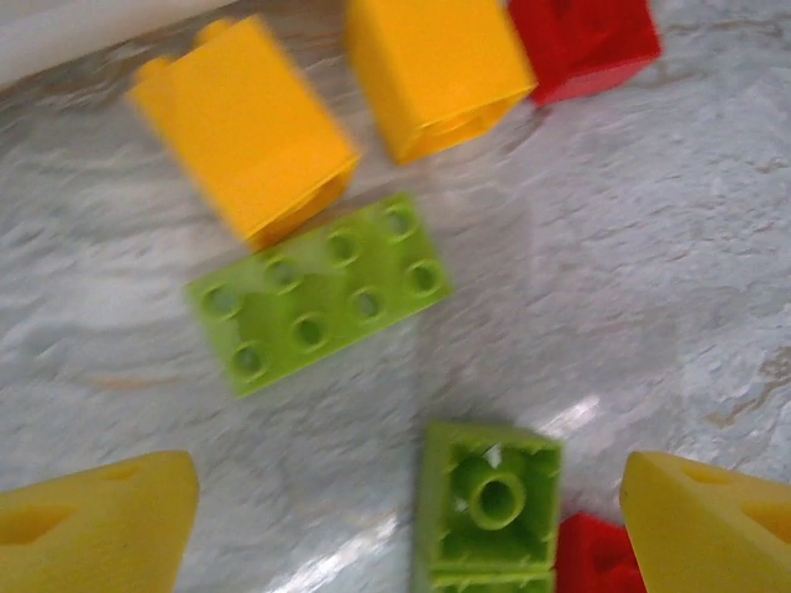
Horizontal centring check: should the red brick located at [600, 556] move left or right, with the camera held still? -> Left.
Would you say the upturned green brick located at [488, 500] sits to the left of the claw? Reply YES or NO. -> NO.
